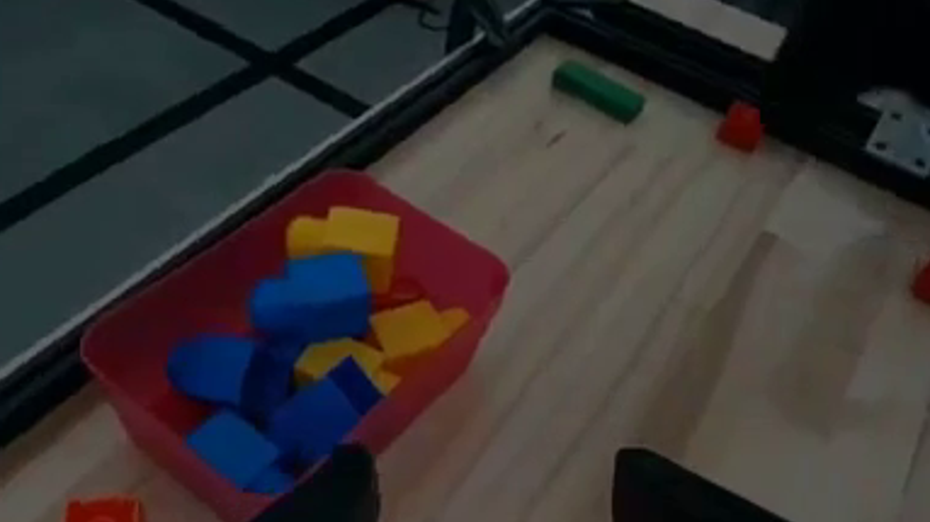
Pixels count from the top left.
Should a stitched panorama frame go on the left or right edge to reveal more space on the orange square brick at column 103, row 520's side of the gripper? left
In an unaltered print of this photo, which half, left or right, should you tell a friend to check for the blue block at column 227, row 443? left
